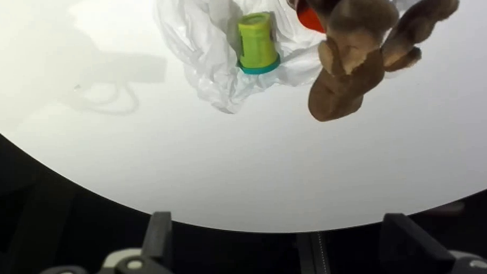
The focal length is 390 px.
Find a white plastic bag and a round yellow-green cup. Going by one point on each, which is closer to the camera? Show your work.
White plastic bag: at (203, 3), depth ≈ 38.5 cm
Round yellow-green cup: at (259, 58), depth ≈ 44.9 cm
Compare the depths: 38.5 < 44.9
Closer: white plastic bag
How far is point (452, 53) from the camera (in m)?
0.495
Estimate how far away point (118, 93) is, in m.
0.557
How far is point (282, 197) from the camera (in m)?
0.744
